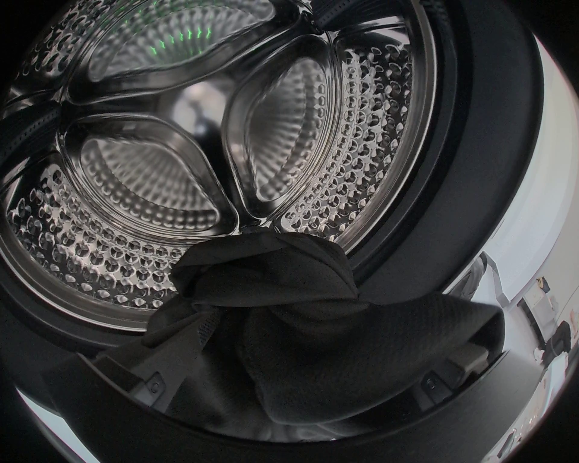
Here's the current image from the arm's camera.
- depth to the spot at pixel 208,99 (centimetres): 15.3
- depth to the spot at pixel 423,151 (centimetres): 18.2
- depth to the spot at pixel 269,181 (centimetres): 30.4
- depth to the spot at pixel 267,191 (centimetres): 31.2
